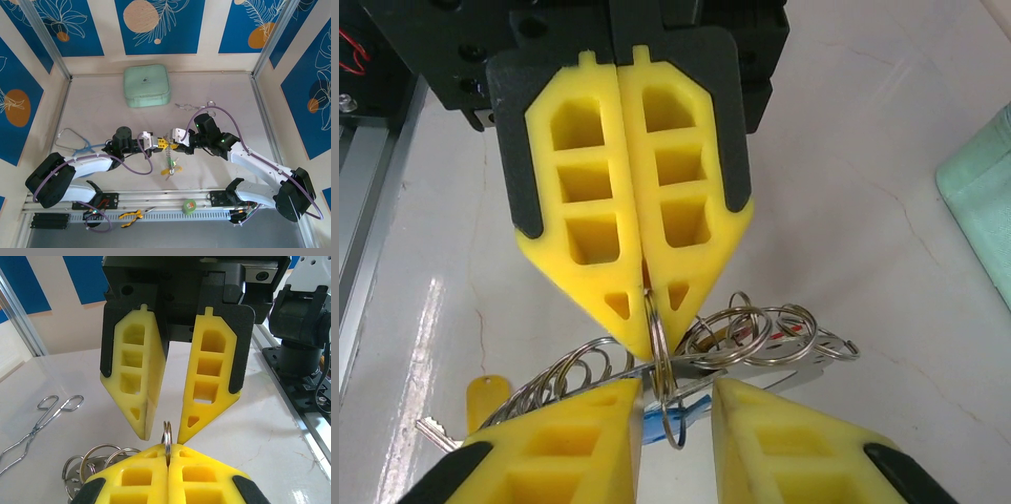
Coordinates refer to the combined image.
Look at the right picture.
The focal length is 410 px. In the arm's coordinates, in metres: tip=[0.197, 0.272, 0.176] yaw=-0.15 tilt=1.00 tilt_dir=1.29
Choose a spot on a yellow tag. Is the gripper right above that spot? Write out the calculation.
Yellow tag: at (487, 401)
Going straight down, the gripper lands at: (617, 451)
Error right in the image ≈ -0.075 m
Error up in the image ≈ 0.023 m
Image right, in the arm's axes = (cos(yaw), sin(yaw)) = (cos(-0.15), sin(-0.15)) = (0.989, -0.149)
Image up, in the arm's axes = (-sin(yaw), cos(yaw)) = (0.149, 0.989)
Move = error right × image right + error up × image up = -0.075 × (0.989, -0.149) + 0.023 × (0.149, 0.989) = (-0.071, 0.034) m
Target = tip + move = (0.197, 0.272) + (-0.071, 0.034) = (0.126, 0.306) m
Distance to move = √((-0.071)² + 0.034²) = 0.079 m
Lined up (within 0.02 m)? 0.079 ≥ 0.02, so no
